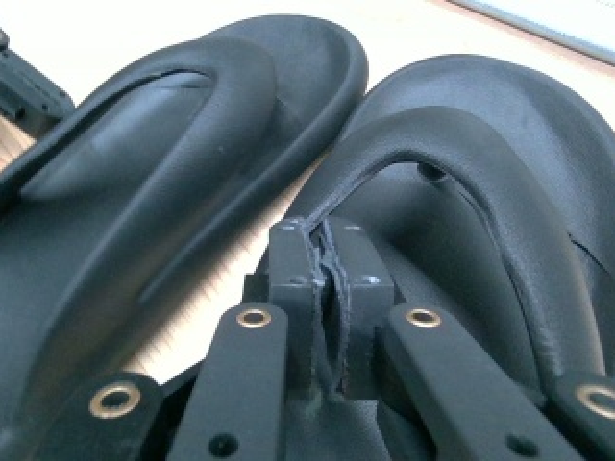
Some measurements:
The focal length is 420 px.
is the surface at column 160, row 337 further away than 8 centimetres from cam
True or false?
True
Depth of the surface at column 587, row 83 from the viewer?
Approximately 19.1 centimetres
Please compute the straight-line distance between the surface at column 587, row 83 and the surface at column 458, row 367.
Approximately 18.4 centimetres
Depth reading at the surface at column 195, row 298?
Approximately 17.5 centimetres
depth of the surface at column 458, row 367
Approximately 6.2 centimetres
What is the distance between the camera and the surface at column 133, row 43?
Approximately 26.7 centimetres
